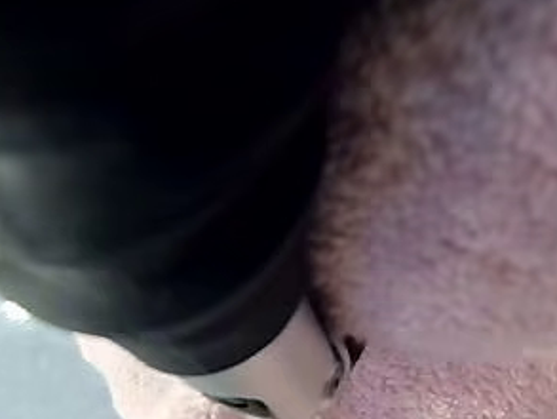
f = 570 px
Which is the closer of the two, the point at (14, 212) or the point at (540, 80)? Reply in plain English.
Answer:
The point at (14, 212), I think.
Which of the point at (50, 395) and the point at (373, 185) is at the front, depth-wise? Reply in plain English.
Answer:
The point at (373, 185), I think.
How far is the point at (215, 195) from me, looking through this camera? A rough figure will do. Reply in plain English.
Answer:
77 mm.
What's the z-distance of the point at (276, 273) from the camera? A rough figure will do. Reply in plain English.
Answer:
Depth: 97 mm.
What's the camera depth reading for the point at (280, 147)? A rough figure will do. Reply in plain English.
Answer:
Its depth is about 86 mm.
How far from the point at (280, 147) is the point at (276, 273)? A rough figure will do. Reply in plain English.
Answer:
It comes to 22 mm.
